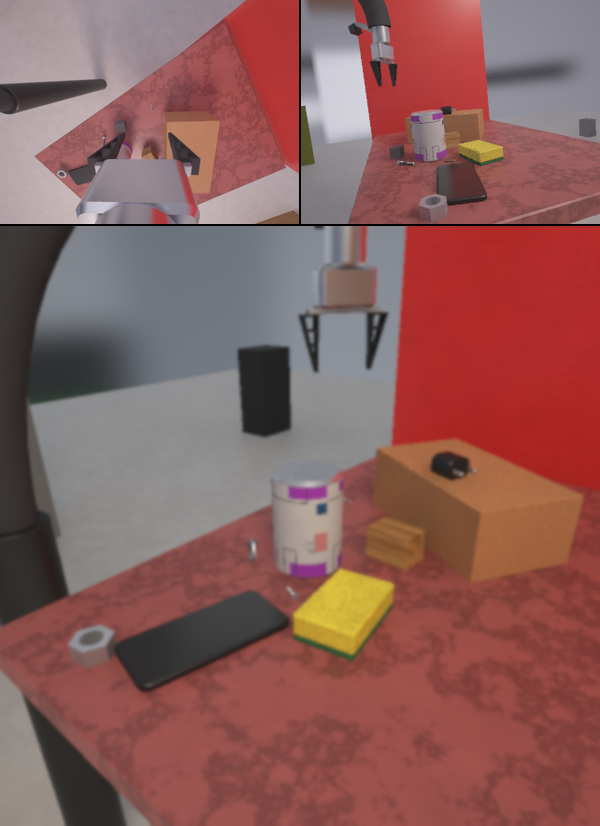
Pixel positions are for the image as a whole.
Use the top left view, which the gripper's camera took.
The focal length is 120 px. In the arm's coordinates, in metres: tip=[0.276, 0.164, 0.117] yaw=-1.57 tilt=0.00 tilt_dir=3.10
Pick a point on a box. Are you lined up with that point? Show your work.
Box: at (197, 139)
Where the gripper would land: (149, 106)
Gap right in the image ≈ 0.121 m
Gap up in the image ≈ -0.067 m
Image right, in the arm's axes = (cos(yaw), sin(yaw)) = (cos(-1.57), sin(-1.57)) = (0.001, -1.000)
Image up, in the arm's axes = (-sin(yaw), cos(yaw)) = (1.000, 0.001)
Move = gap right * image right + gap up * image up = 0.121 * (0.001, -1.000) + (-0.067) * (1.000, 0.001) = (-0.067, -0.121) m
Target = tip + move = (0.276, 0.164) + (-0.067, -0.121) = (0.209, 0.043) m
Length of the move = sqrt((-0.067)^2 + (-0.121)^2) = 0.138 m
Lined up (within 0.02 m)? 0.138 >= 0.02, so no
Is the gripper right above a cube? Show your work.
Cube: at (121, 126)
Where the gripper would land: (149, 106)
Gap right in the image ≈ -0.083 m
Gap up in the image ≈ -0.054 m
Image right, in the arm's axes = (cos(yaw), sin(yaw)) = (cos(-1.57), sin(-1.57)) = (0.001, -1.000)
Image up, in the arm's axes = (-sin(yaw), cos(yaw)) = (1.000, 0.001)
Move = gap right * image right + gap up * image up = -0.083 * (0.001, -1.000) + (-0.054) * (1.000, 0.001) = (-0.054, 0.083) m
Target = tip + move = (0.276, 0.164) + (-0.054, 0.083) = (0.222, 0.247) m
Length of the move = sqrt((-0.054)^2 + 0.083^2) = 0.099 m
Lined up (within 0.02 m)? 0.099 >= 0.02, so no
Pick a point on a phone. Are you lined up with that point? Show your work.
Phone: at (81, 175)
Where the gripper would land: (149, 106)
Gap right in the image ≈ -0.250 m
Gap up in the image ≈ -0.257 m
Image right, in the arm's axes = (cos(yaw), sin(yaw)) = (cos(-1.57), sin(-1.57)) = (0.001, -1.000)
Image up, in the arm's axes = (-sin(yaw), cos(yaw)) = (1.000, 0.001)
Move = gap right * image right + gap up * image up = -0.250 * (0.001, -1.000) + (-0.257) * (1.000, 0.001) = (-0.257, 0.250) m
Target = tip + move = (0.276, 0.164) + (-0.257, 0.250) = (0.019, 0.414) m
Length of the move = sqrt((-0.257)^2 + 0.250^2) = 0.359 m
Lined up (within 0.02 m)? 0.359 >= 0.02, so no
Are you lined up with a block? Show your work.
Block: at (149, 153)
Where the gripper would land: (149, 106)
Gap right in the image ≈ -0.001 m
Gap up in the image ≈ -0.142 m
Image right, in the arm's axes = (cos(yaw), sin(yaw)) = (cos(-1.57), sin(-1.57)) = (0.001, -1.000)
Image up, in the arm's axes = (-sin(yaw), cos(yaw)) = (1.000, 0.001)
Move = gap right * image right + gap up * image up = -0.001 * (0.001, -1.000) + (-0.142) * (1.000, 0.001) = (-0.142, 0.001) m
Target = tip + move = (0.276, 0.164) + (-0.142, 0.001) = (0.134, 0.165) m
Length of the move = sqrt((-0.142)^2 + 0.001^2) = 0.142 m
Lined up (within 0.02 m)? 0.142 >= 0.02, so no
